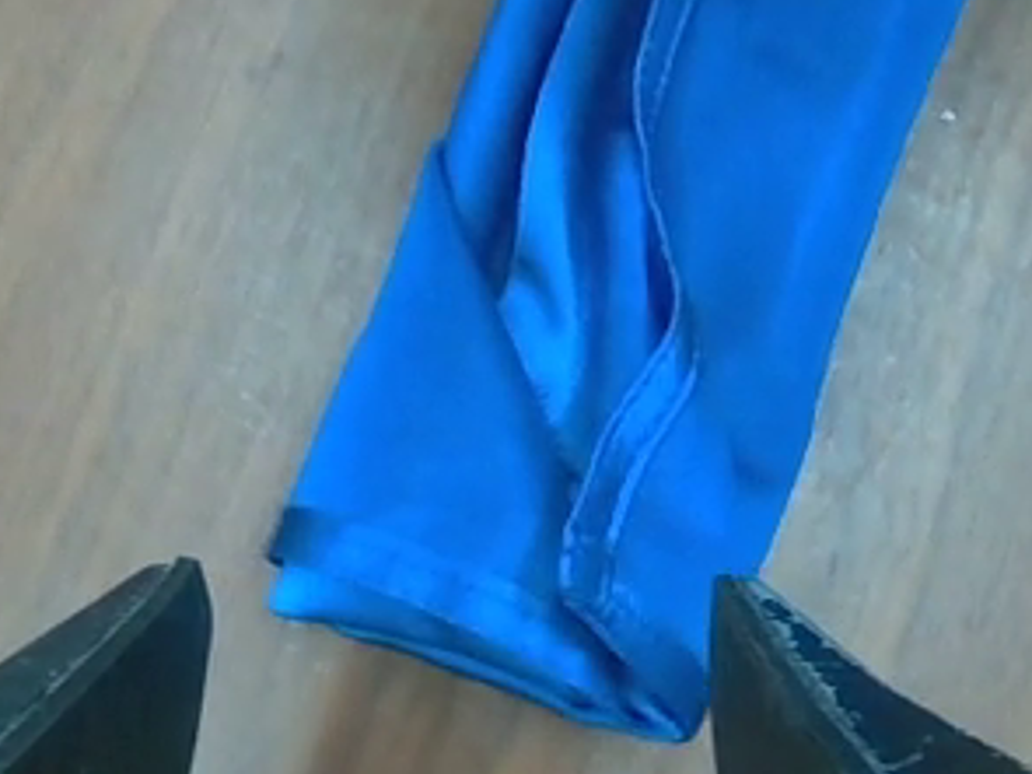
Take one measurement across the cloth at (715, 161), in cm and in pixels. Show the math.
True size: about 7.8 cm
Edge pixels: (472, 68), (874, 223)
Size in the image = sqrt((874 - 472)^2 + (223 - 68)^2) = 431 px
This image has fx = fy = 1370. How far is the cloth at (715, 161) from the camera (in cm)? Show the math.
Depth = focal length * true size / size in the image = 1370 * 7.8 / 431 = 24.8 cm
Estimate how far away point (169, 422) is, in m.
0.247
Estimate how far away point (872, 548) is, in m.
0.253
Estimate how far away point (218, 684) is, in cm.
24.1
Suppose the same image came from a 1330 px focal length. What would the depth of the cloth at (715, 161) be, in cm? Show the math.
Depth = focal length * true size / size in the image = 1330 * 7.8 / 431 = 24.1 cm
